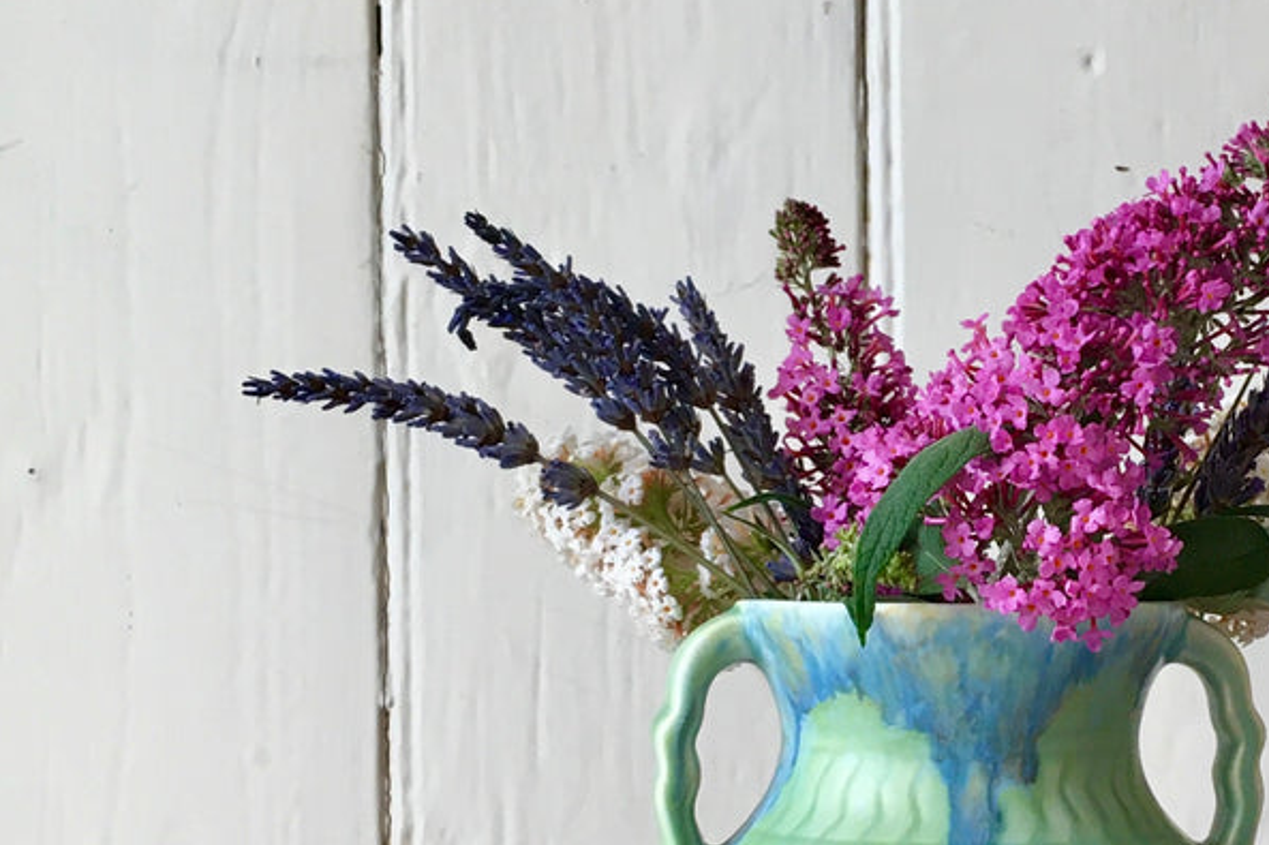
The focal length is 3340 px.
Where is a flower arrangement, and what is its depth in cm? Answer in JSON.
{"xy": [1017, 420], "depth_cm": 82.6}
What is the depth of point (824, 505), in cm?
86.2
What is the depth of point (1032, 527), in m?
0.842
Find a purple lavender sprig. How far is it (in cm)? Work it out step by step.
Position in the image: (433, 418)
Endpoints: (247, 381), (591, 478)
Size in the image = sqrt((591 - 247)**2 + (478 - 381)**2) = 357 px
True size ~ 9.3 cm
Depth = focal length * true size / size in the image = 3340 * 9.3 / 357 = 87.0 cm
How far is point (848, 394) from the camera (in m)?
0.867
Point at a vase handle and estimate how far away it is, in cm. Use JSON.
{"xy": [683, 771], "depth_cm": 91.5}
